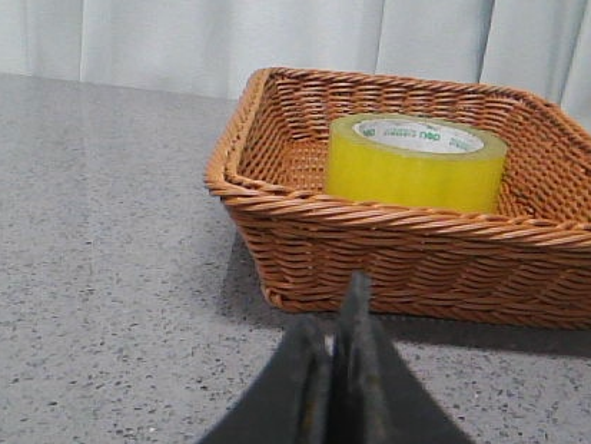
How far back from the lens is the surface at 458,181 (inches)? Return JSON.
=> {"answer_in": 15.5}
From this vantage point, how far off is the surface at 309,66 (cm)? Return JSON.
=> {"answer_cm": 76.9}
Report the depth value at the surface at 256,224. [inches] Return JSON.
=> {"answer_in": 12.1}
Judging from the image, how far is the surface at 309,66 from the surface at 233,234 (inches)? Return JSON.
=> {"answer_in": 15.3}
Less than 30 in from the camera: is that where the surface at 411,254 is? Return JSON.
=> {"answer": true}
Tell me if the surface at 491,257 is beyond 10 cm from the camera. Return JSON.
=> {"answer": true}
